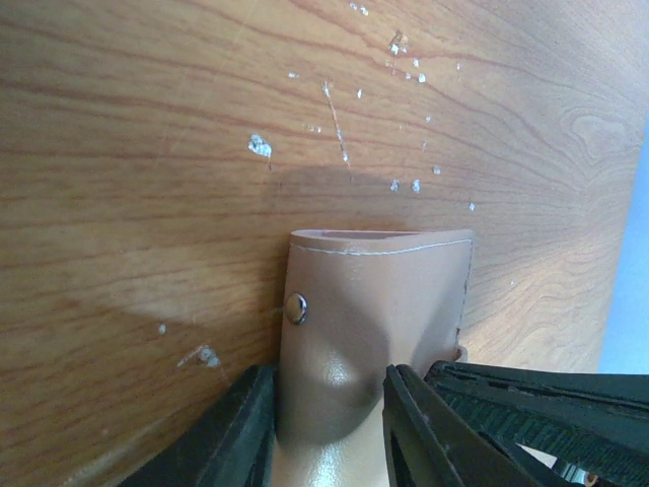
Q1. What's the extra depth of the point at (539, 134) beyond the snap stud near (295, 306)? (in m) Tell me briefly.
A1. By about 0.123 meters.

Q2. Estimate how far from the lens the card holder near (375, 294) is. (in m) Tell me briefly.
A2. It's 0.089 meters away.

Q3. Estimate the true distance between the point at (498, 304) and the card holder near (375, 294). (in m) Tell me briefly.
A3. 0.145 meters or so.

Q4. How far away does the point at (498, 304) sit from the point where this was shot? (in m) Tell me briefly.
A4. Somewhere near 0.207 meters.

